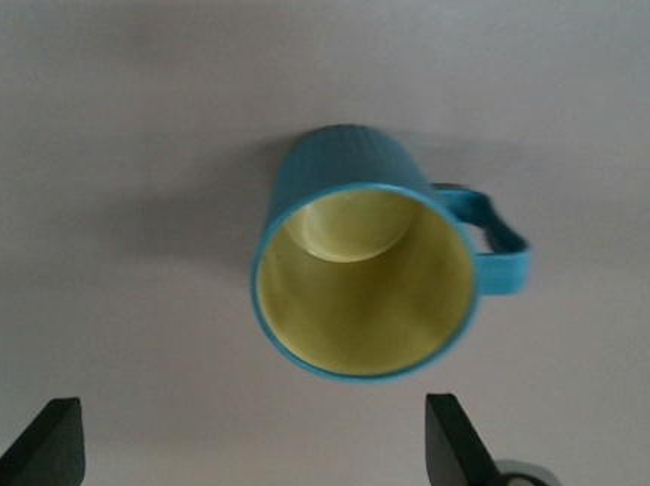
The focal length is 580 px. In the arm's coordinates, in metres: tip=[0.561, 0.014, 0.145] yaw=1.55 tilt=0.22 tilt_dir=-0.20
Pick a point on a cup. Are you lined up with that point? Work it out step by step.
Cup: pixel (374, 258)
Going straight down, the gripper lands at: (267, 313)
Error right in the picture ≈ 0.048 m
Error up in the picture ≈ -0.020 m (measured parallel to the ground, though from here the point appears above the landing spot)
Picture right, in the arm's axes = (cos(yaw), sin(yaw)) = (cos(1.55), sin(1.55)) = (0.021, 1.000)
Picture up, in the arm's axes = (-sin(yaw), cos(yaw)) = (-1.000, 0.021)
Move = error right × picture right + error up × picture up = 0.048 × (0.021, 1.000) + (-0.020) × (-1.000, 0.021) = (0.021, 0.048) m
Goal = tip + move = (0.561, 0.014) + (0.021, 0.048) = (0.582, 0.062) m
Distance to move = √(0.021² + 0.048²) = 0.052 m
Lined up (within 0.02 m)? 0.052 ≥ 0.02, so no
